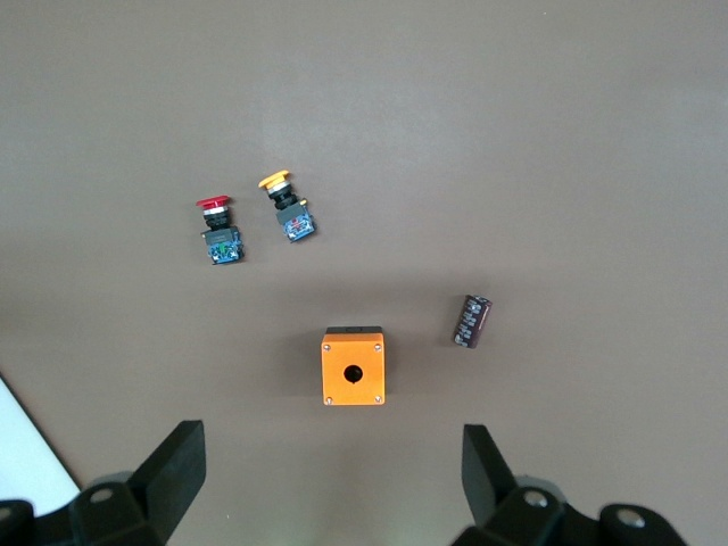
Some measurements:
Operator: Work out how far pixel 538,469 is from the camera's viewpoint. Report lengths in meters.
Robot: 0.599 meters
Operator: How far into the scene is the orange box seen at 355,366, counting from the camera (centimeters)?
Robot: 52.1 centimeters
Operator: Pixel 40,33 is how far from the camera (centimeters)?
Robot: 50.6 centimeters
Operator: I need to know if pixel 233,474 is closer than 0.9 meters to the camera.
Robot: yes
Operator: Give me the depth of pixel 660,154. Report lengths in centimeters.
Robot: 52.4 centimeters
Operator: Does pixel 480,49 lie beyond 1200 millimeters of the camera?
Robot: no
